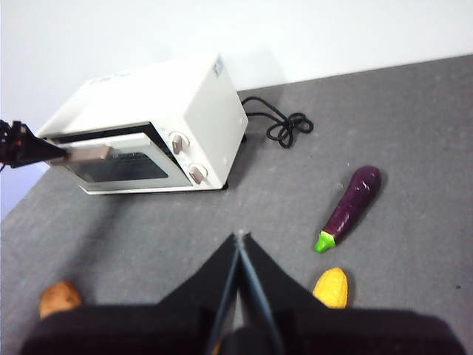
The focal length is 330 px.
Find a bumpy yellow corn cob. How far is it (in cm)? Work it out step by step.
Location: (330, 290)
Edges: (314, 288), (347, 288)
Span in the image = 347 - 314 = 33 px
Physical span ≈ 4.1 cm
Depth = focal length × physical span / span in the image = 330 × 4.1 / 33 = 41.0 cm
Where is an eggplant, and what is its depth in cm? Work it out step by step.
Location: (365, 183)
Edges: (328, 249), (374, 167)
Span in the image = √((374 - 328)² + (249 - 167)²) = 94 px
Physical span ≈ 15.1 cm
Depth = focal length × physical span / span in the image = 330 × 15.1 / 94 = 53.0 cm
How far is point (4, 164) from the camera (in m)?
0.500
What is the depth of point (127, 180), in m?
0.703
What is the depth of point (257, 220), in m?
0.583
